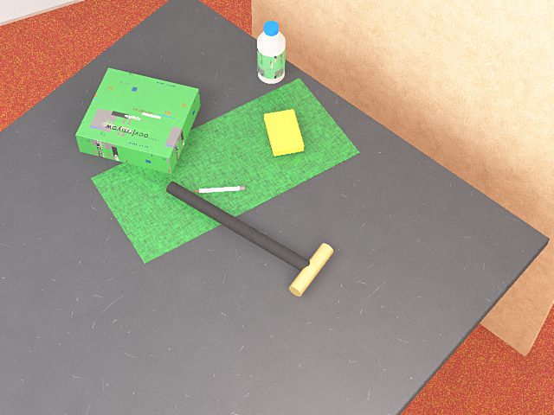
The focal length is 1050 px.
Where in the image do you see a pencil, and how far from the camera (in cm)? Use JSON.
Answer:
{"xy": [220, 189], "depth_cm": 203.7}

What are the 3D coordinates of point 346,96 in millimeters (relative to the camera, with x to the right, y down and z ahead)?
(174, -277, 2611)

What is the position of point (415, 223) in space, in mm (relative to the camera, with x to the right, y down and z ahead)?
(266, 31, 2009)

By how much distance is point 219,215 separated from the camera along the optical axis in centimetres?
198.6

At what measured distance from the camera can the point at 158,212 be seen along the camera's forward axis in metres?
2.018

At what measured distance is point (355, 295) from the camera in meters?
1.925

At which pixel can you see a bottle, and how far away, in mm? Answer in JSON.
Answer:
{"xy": [271, 54], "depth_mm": 2111}

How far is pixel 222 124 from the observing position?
2.132 m

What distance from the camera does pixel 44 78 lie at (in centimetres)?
337.0

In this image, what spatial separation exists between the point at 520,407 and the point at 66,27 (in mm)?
1897

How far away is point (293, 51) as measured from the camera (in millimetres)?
2643

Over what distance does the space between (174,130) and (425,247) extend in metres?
0.536

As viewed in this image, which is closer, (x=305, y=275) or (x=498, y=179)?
(x=305, y=275)

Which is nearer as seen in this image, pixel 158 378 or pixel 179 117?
pixel 158 378

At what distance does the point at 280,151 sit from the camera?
2.072 m

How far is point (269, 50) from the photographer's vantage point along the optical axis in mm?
2105

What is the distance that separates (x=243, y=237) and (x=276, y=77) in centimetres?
38.8

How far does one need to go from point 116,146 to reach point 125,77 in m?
0.168

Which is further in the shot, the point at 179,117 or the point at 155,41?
the point at 155,41
